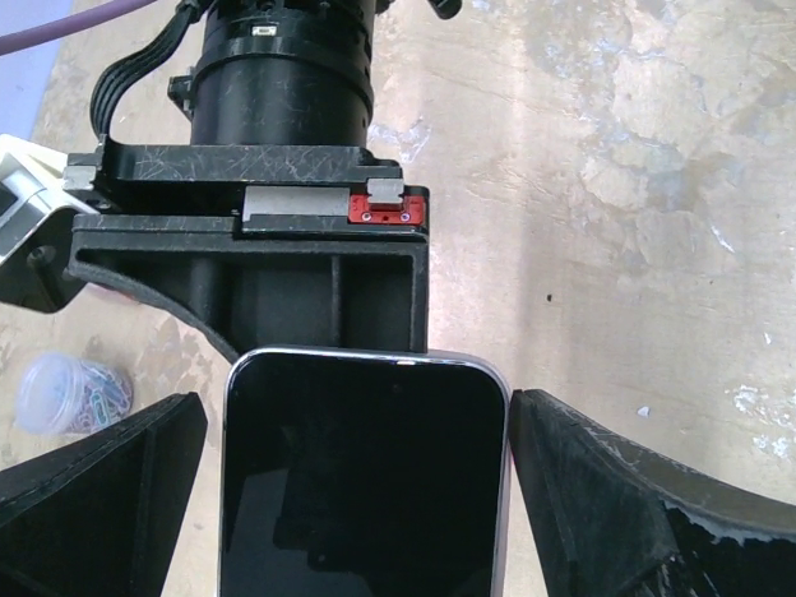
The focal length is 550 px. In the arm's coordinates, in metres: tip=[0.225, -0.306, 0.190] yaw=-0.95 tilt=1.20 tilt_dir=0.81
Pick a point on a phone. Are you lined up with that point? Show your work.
Phone: pixel (362, 493)
Going straight down, the gripper lands at: (358, 404)
Error right in the picture: about 0.005 m
Error up in the picture: about -0.023 m
Picture right, in the arm's axes = (cos(yaw), sin(yaw)) = (cos(-0.95), sin(-0.95)) = (0.582, -0.813)
Picture up, in the arm's axes = (-sin(yaw), cos(yaw)) = (0.813, 0.582)
Move = error right * picture right + error up * picture up = 0.005 * (0.582, -0.813) + (-0.023) * (0.813, 0.582) = (-0.016, -0.017) m
Goal = tip + move = (0.225, -0.306) + (-0.016, -0.017) = (0.209, -0.323) m
Distance to move = sqrt((-0.016)^2 + (-0.017)^2) = 0.023 m
Lined up (within 0.02 m)? 0.023 >= 0.02, so no
